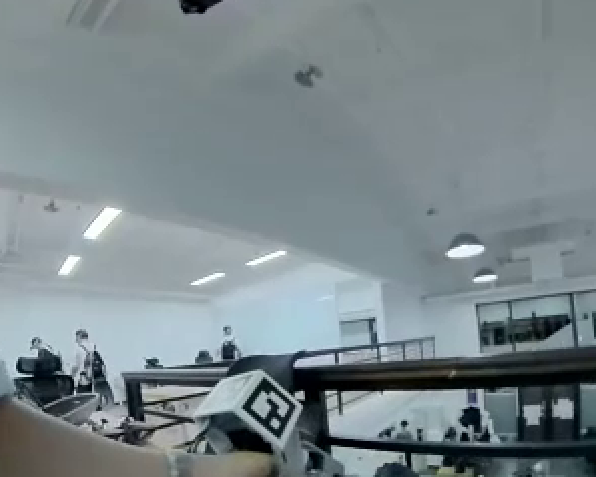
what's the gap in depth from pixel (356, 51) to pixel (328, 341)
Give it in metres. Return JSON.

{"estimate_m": 2.96}

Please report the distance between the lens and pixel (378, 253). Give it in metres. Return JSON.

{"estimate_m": 4.86}

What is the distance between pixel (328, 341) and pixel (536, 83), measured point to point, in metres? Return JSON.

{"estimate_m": 5.18}

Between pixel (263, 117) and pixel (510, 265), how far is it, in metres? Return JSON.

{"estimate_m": 5.74}

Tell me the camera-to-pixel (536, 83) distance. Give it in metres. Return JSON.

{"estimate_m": 2.61}

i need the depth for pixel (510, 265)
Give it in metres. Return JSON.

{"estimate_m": 5.66}

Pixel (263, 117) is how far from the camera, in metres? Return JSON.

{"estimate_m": 3.29}

